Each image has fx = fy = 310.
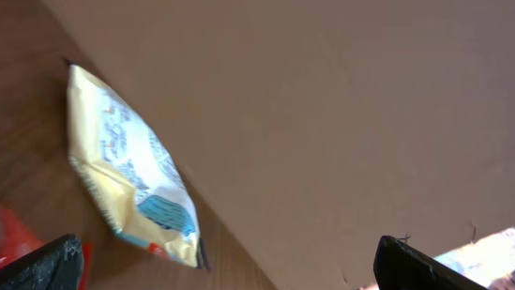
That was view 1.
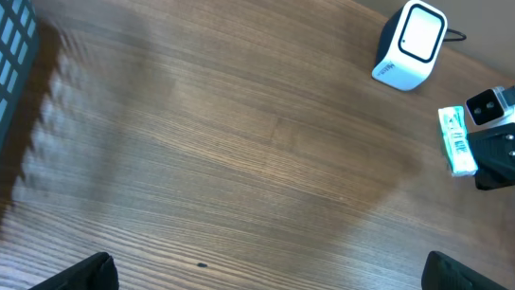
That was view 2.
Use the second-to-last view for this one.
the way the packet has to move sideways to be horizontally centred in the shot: right.
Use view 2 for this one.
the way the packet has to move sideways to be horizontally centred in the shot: left.
